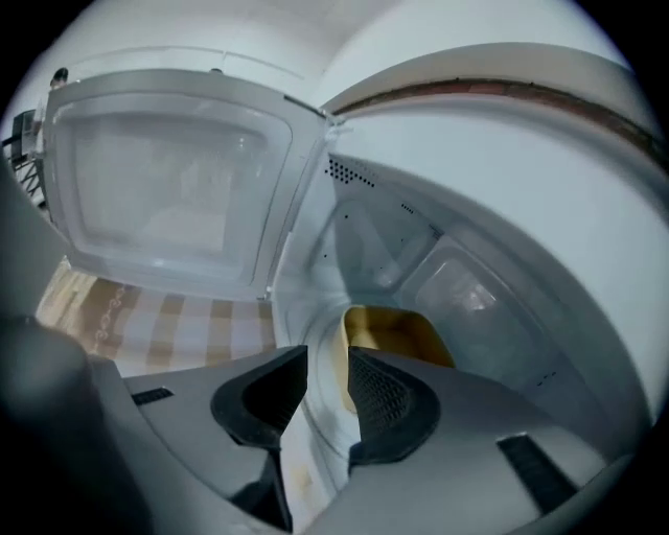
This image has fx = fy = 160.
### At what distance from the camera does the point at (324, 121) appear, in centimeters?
Approx. 10.7 cm.

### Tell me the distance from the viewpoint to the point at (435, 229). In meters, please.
Approx. 0.238 m.

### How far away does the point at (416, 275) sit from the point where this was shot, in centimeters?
Approx. 31.1 cm.

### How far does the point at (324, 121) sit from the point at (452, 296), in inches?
Approx. 13.2 in.

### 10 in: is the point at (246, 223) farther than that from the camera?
No.

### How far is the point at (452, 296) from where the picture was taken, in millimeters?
Approx. 258 mm.

